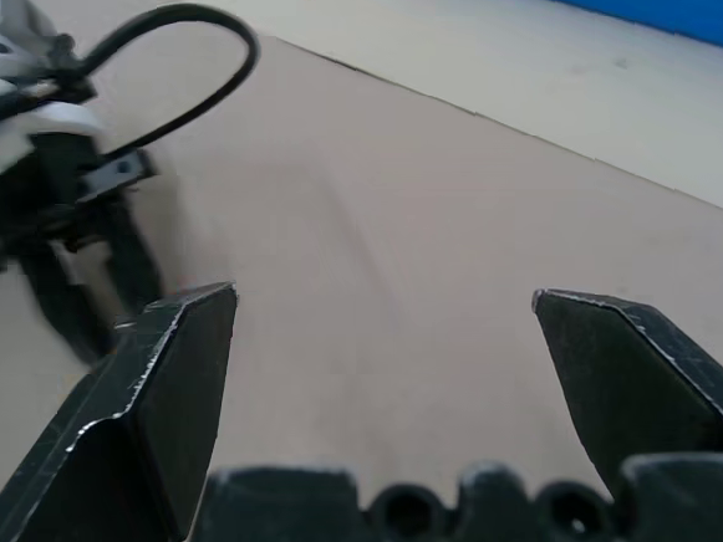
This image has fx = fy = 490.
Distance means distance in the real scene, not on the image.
The point at (652, 26) is how far from the point at (74, 300)?
429 millimeters
Let me know the depth of the point at (652, 26).
370 millimeters
The point at (44, 445) further away than the point at (597, 178)?
no
Could you figure out which of the point at (188, 501) and the point at (74, 300) is farther away?
the point at (74, 300)
Along the optical axis, what's the offset from the point at (191, 514) to the point at (90, 128)?
142 millimeters
